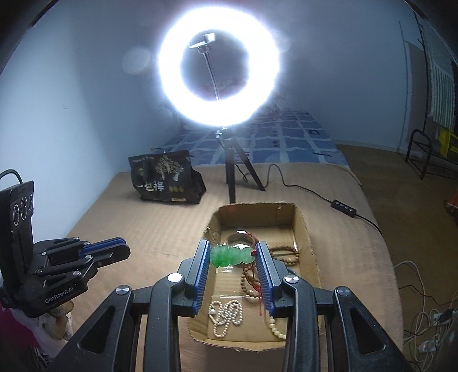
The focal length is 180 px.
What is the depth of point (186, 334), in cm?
21.9
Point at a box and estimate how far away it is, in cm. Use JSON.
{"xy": [277, 224], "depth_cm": 37.4}
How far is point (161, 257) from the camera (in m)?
0.357
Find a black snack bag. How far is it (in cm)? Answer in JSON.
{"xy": [161, 177], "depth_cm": 48.8}
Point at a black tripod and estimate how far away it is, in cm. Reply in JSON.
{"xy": [231, 145], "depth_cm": 40.9}
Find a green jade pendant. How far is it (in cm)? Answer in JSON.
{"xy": [223, 256], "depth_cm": 12.2}
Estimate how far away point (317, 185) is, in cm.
47.8
